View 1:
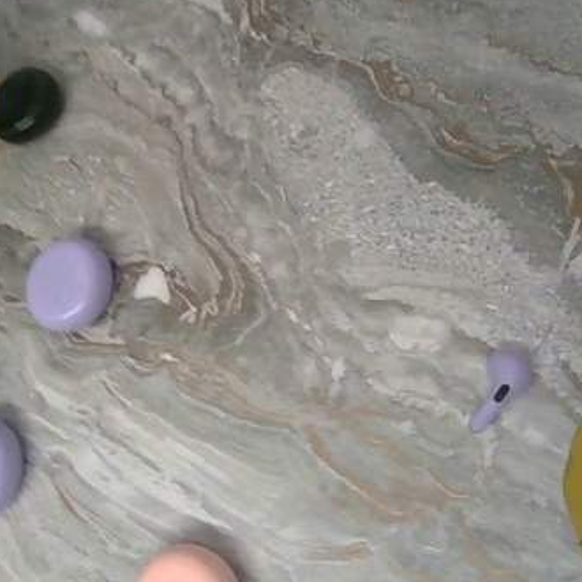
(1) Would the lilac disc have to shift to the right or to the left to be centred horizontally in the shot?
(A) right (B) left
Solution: A
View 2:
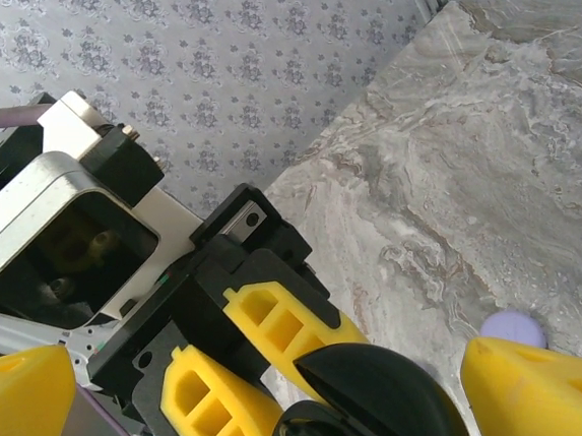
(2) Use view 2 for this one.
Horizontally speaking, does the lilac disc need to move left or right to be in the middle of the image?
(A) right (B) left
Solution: B
